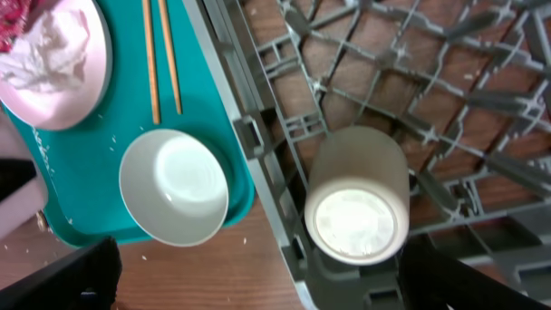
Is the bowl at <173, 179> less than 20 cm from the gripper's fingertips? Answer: No
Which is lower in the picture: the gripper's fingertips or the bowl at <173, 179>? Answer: In the picture, the gripper's fingertips appear lower than the bowl at <173, 179>.
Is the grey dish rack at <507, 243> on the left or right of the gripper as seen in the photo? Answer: I'd say right.
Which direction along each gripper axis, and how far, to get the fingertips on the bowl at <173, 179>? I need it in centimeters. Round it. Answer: The fingertips will meet the bowl at <173, 179> after a gripper-frame move of 10 cm left, 10 cm down and 21 cm forward.
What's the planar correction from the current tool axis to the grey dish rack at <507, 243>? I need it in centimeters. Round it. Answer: Move the gripper 19 cm right and 9 cm down.
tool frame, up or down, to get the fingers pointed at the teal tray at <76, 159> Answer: In the gripper's own frame, pointing straight at the teal tray at <76, 159> requires the gripper to move down.
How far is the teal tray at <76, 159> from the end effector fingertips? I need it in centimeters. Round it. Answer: The teal tray at <76, 159> is 36 cm away.
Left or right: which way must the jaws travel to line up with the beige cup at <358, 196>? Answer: Confirmed: right.
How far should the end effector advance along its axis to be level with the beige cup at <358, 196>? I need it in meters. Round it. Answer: 0.06 m ahead.
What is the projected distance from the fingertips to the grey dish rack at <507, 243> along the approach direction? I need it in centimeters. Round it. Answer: About 10 cm.
